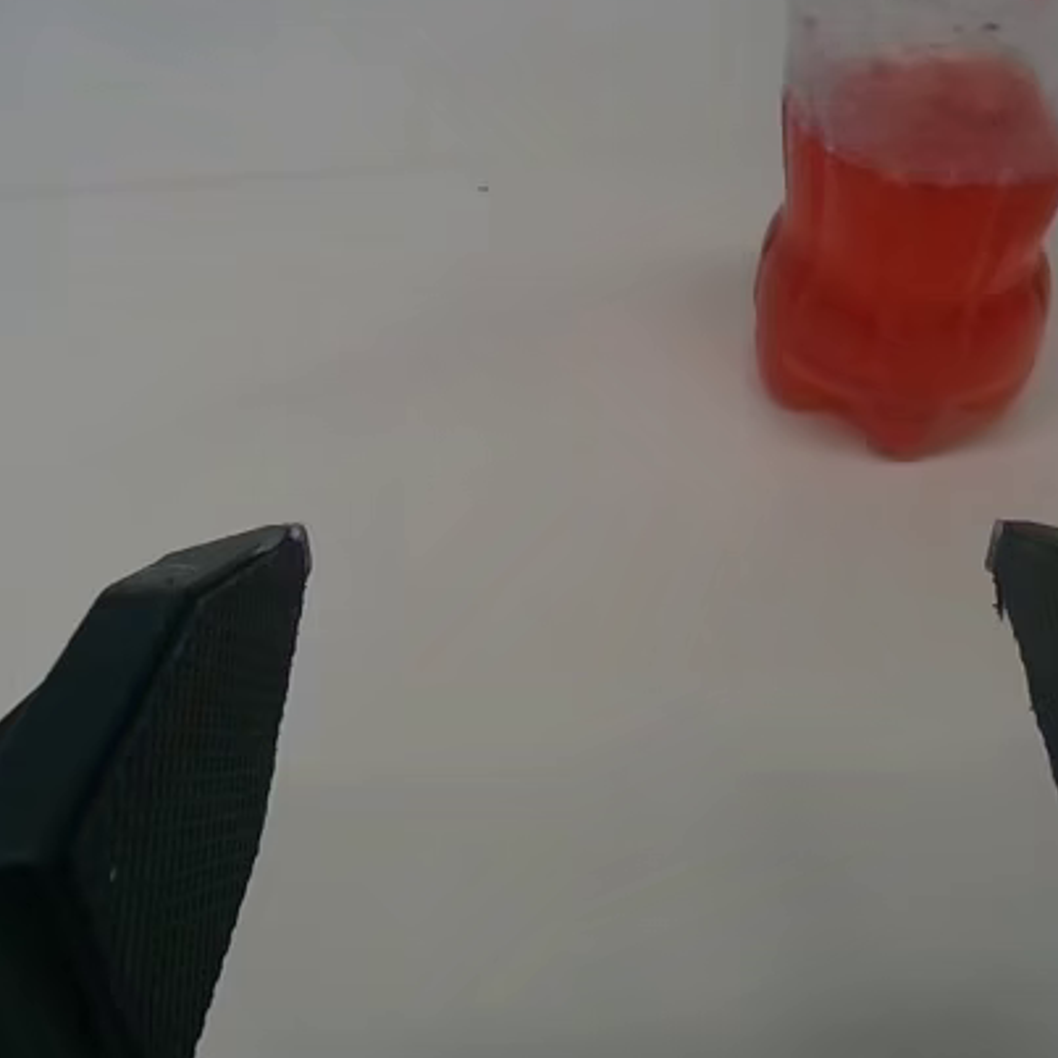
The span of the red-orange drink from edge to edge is 5.7 centimetres.
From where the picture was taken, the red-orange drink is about 19.9 centimetres away.
